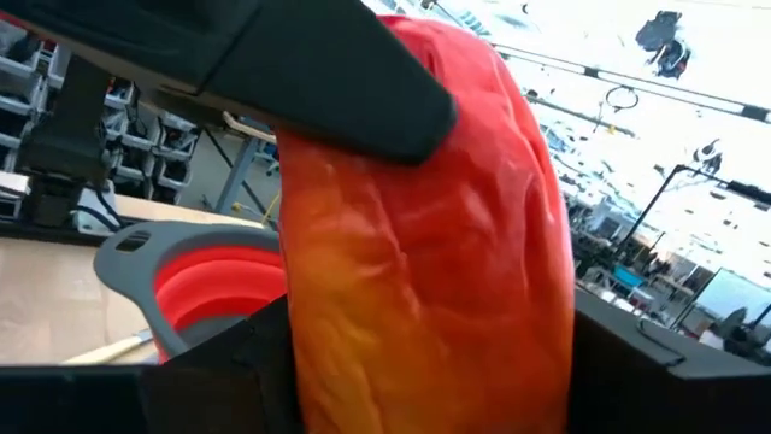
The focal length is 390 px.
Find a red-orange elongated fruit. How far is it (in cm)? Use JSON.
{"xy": [427, 246], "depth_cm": 6.4}
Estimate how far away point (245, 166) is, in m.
2.595
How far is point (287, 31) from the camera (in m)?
0.060
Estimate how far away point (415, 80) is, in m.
0.062
